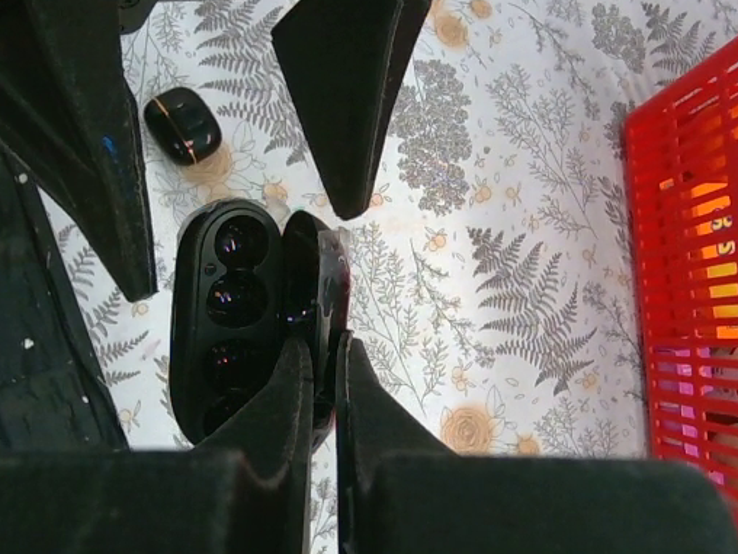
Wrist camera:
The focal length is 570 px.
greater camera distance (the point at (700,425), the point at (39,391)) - The point at (700,425)
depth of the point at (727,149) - 16 in
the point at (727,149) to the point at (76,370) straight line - 19 in
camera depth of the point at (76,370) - 15 in
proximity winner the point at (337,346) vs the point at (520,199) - The point at (337,346)
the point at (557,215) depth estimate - 20 in
